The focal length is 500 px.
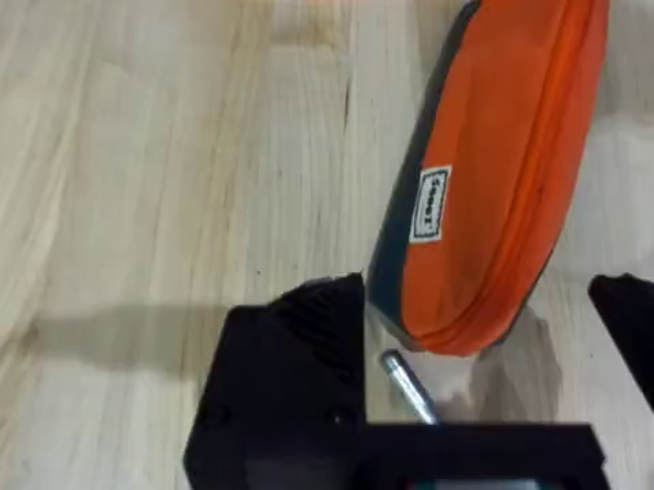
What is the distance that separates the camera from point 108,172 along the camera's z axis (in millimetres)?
259

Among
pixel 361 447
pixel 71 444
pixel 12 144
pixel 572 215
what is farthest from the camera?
pixel 572 215

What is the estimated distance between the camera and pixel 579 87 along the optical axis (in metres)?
0.207

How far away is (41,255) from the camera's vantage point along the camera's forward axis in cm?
24.6

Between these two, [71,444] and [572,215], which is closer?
[71,444]

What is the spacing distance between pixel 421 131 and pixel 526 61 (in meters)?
0.084

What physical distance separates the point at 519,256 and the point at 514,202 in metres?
0.021

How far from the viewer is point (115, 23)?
279mm

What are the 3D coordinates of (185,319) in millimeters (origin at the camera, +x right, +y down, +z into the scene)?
(-68, 36, 247)

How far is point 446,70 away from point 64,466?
0.280 meters

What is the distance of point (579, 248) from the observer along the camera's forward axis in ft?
0.928

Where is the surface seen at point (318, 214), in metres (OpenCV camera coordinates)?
(-0.004, -0.016, 0.268)

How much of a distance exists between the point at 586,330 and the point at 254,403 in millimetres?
231

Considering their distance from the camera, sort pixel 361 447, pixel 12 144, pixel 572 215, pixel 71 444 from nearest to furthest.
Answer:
1. pixel 361 447
2. pixel 71 444
3. pixel 12 144
4. pixel 572 215

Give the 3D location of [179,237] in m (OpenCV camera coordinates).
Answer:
(-0.074, -0.004, 0.256)

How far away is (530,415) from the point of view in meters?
0.256

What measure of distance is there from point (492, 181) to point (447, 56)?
0.423 ft

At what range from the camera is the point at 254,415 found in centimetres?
10.6

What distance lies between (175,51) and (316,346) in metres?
0.218

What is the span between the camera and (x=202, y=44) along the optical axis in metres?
0.283

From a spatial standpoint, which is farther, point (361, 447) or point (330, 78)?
point (330, 78)

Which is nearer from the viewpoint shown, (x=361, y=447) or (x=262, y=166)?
(x=361, y=447)

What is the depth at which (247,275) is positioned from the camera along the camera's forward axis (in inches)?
10.05
